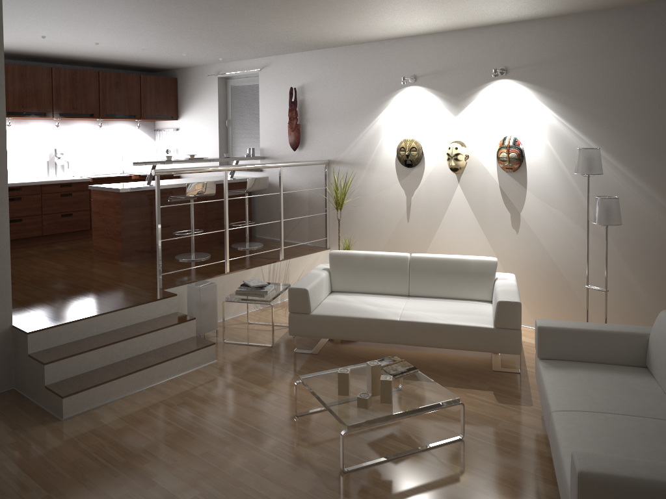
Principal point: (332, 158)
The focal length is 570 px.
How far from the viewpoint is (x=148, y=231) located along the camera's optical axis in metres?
6.32

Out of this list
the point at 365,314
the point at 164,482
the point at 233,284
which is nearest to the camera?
the point at 164,482

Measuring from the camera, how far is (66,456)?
3178 mm

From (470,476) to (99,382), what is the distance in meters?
2.42

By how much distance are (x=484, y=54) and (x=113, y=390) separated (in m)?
4.19

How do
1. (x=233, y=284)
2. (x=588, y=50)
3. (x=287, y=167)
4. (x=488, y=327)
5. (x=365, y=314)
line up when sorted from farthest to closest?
1. (x=287, y=167)
2. (x=233, y=284)
3. (x=588, y=50)
4. (x=365, y=314)
5. (x=488, y=327)

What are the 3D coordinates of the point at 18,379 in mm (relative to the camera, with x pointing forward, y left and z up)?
(4021, 2220, -1564)

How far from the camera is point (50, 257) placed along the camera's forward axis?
20.8ft

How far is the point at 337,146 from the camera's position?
661cm

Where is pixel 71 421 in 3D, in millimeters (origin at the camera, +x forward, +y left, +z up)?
(3572, 1638, -1650)

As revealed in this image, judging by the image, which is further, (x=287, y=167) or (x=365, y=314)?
(x=287, y=167)

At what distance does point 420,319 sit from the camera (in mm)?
4290

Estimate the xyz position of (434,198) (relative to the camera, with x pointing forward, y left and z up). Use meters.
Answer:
(5.81, -1.04, -0.41)

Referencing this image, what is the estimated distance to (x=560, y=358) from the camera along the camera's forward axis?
350cm

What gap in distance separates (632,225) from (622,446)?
100 inches

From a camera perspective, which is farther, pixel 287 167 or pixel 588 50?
pixel 287 167

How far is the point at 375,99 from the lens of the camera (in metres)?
6.23

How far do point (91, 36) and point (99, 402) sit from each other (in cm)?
357

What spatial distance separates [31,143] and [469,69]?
5.74 m

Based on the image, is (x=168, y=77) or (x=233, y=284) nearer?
(x=233, y=284)

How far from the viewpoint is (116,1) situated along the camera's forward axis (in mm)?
4278

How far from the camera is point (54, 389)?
3.69 m

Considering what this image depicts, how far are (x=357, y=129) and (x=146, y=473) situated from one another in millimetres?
4137
